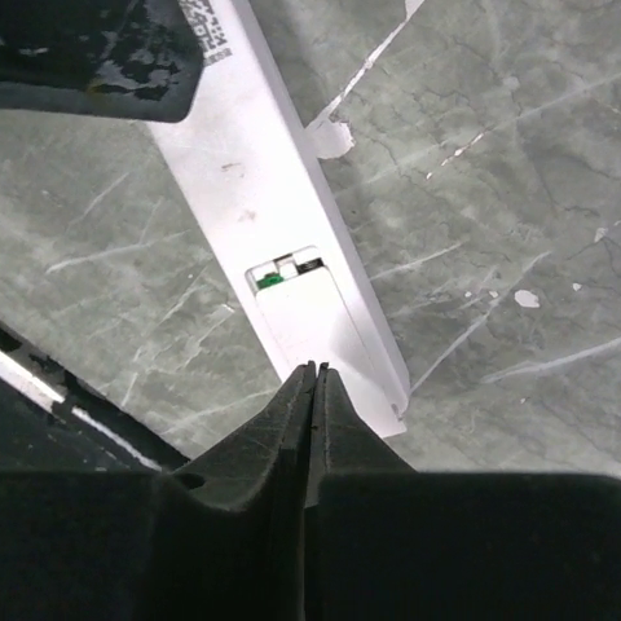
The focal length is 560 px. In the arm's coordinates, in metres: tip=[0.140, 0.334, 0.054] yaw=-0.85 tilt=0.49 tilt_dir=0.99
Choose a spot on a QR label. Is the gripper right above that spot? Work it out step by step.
QR label: at (219, 44)
Spot straight below the gripper: (328, 344)
Offset right in the picture: about -0.026 m
Offset up in the picture: about 0.081 m
Picture right, in the arm's axes = (cos(yaw), sin(yaw)) = (cos(-0.85), sin(-0.85)) = (0.660, -0.751)
Picture up, in the arm's axes = (-sin(yaw), cos(yaw)) = (0.751, 0.660)
Move = offset right * picture right + offset up * picture up = -0.026 * (0.660, -0.751) + 0.081 * (0.751, 0.660) = (0.044, 0.073) m
New position = tip + move = (0.140, 0.334) + (0.044, 0.073) = (0.184, 0.407) m
Distance to move = sqrt(0.044^2 + 0.073^2) = 0.085 m
Lined up (within 0.02 m)? 0.085 >= 0.02, so no
